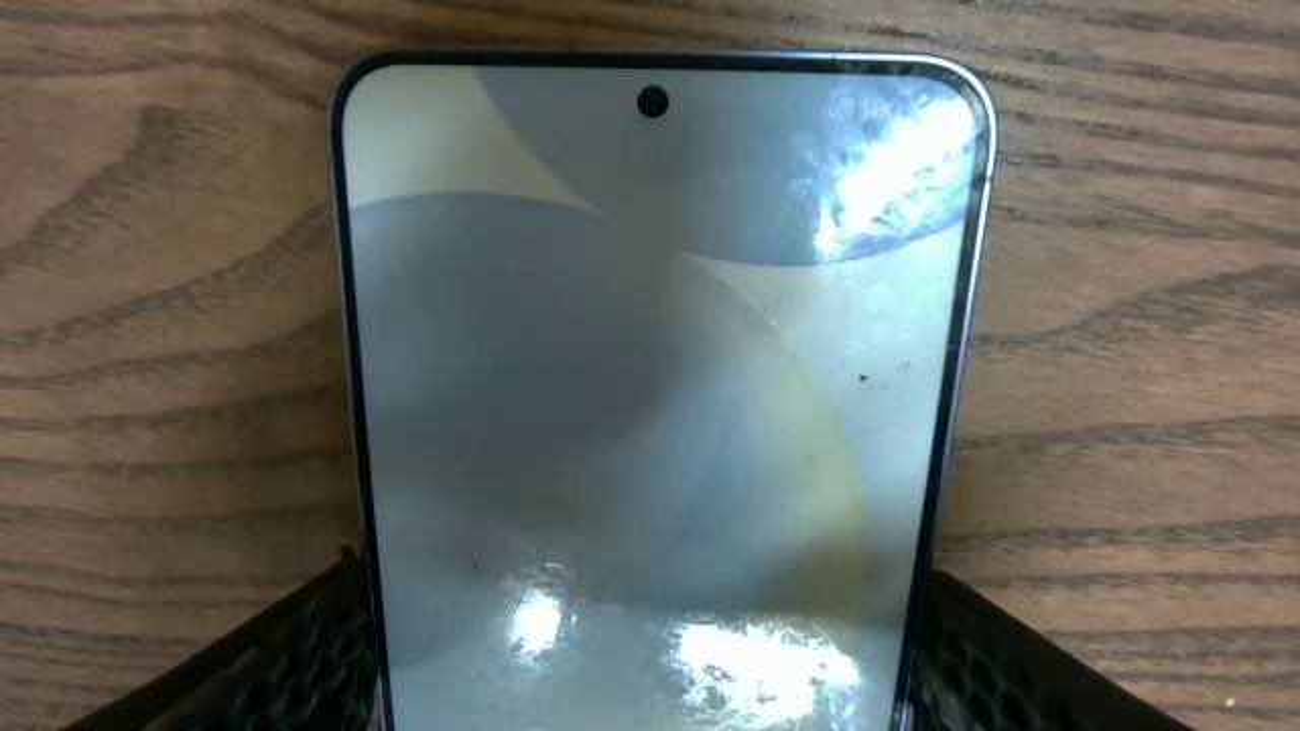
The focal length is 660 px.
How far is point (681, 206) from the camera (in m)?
0.08
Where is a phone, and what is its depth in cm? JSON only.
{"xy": [661, 234], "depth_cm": 7.6}
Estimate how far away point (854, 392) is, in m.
0.08
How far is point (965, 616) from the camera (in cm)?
7.8
